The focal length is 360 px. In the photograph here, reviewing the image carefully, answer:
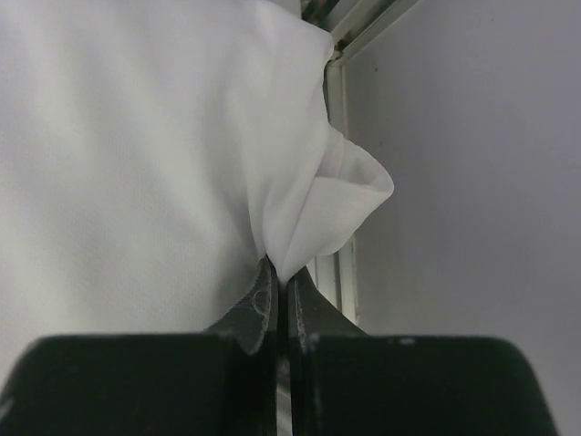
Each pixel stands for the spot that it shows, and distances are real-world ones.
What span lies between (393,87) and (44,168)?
16.0 cm

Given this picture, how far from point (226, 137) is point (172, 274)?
0.062 metres

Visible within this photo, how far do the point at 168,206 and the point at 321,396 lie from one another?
132mm

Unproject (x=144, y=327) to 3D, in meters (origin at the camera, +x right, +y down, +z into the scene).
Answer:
(-0.059, 0.044, 0.144)

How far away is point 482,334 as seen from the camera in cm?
14.0

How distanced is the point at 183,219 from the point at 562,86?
0.139 m

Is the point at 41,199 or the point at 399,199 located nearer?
the point at 41,199

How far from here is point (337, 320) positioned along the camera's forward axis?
0.085 m

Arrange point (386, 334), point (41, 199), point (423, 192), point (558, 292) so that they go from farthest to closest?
1. point (386, 334)
2. point (423, 192)
3. point (41, 199)
4. point (558, 292)

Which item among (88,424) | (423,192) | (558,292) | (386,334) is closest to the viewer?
(88,424)

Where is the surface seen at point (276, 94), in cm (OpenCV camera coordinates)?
(-0.5, -5.0, 14.4)

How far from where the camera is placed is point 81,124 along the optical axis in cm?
14.5

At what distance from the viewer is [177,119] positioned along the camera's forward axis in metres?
0.154

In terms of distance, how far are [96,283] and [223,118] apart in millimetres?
86

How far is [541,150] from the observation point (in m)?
0.111

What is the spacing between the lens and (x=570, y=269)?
105 millimetres

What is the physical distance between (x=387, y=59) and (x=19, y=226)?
18.0 centimetres

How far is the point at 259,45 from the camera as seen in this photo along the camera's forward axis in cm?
15.1

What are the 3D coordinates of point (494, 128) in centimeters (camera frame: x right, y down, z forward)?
(7.2, -3.2, 12.6)

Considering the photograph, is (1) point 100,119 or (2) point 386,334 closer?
(1) point 100,119

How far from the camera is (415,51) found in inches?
6.29

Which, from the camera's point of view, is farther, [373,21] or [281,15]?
[373,21]

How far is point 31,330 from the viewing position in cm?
13.5
